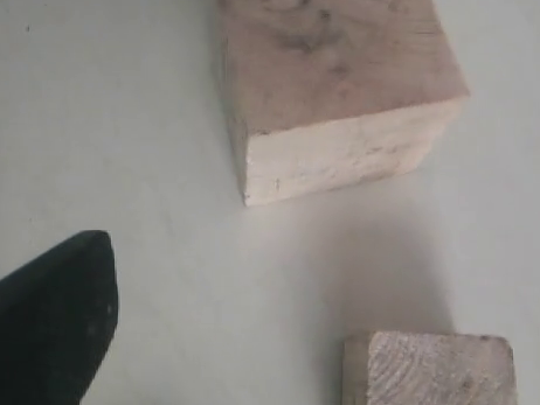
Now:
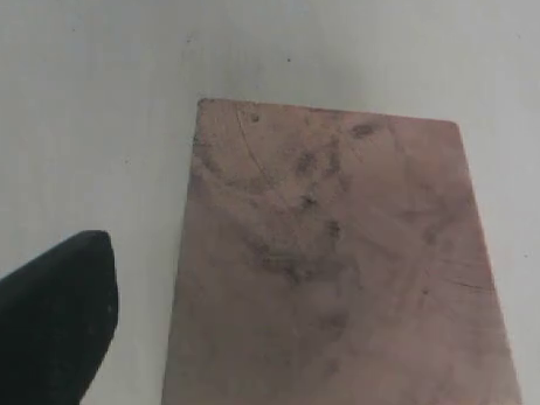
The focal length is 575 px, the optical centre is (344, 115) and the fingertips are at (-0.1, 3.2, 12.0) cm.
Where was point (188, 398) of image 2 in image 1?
[260, 125]
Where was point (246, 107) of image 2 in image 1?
out of view
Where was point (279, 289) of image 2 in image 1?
[298, 57]
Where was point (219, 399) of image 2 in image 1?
[279, 122]
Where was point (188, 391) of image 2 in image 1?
[259, 121]
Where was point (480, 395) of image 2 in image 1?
[443, 93]
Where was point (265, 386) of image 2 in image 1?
[305, 111]
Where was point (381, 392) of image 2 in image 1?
[379, 102]
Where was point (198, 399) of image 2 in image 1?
[266, 124]
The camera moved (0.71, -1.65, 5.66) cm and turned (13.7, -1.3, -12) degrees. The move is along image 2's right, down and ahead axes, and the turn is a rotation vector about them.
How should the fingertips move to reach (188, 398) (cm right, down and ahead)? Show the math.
In image 1: (260, 125)
Lens distortion: small
With the camera's turn undone = (260, 125) rotated by (-13.7, 1.3, 12) degrees = (256, 247)
Parallax in y = 247 - 398 = -151 px
Pixels from centre = 247 - 115 = 132 px
Depth = (focal length * move down - pixels from centre * move ahead) / parallax = (575 * (-1.65) - 132 * 5.66) / (-151) = (-948.75 - 747.12) / (-151) = -1695.87 / (-151) = 11.2 cm
Right of the camera = (x - centre x) * depth / focal length = (188 - 344) * 11.2 / 575 = -3.0 cm
Down from the camera = (y - centre y) * depth / focal length = (398 - 115) * 11.2 / 575 = 5.5 cm
Offset = (right, down, depth) - fingertips = (-3.0, 5.5, 11.2) - (-0.1, 3.2, 12.0) = (-2.9, 2.3, -0.8) cm
Between the fingers? no
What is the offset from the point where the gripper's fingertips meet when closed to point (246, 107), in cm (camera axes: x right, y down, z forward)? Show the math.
In image 1: out of view, so can't triangulate
Depth ~ 15.7 cm
Right of the camera = (x - centre x) * depth / focal length = (246 - 344) * 15.7 / 575 = -2.7 cm
Down from the camera = (y - centre y) * depth / focal length = (107 - 115) * 15.7 / 575 = -0.2 cm
Offset = (right, down, depth) - fingertips = (-2.7, -0.2, 15.7) - (-0.1, 3.2, 12.0) = (-2.6, -3.4, 3.7) cm
Between the fingers? no
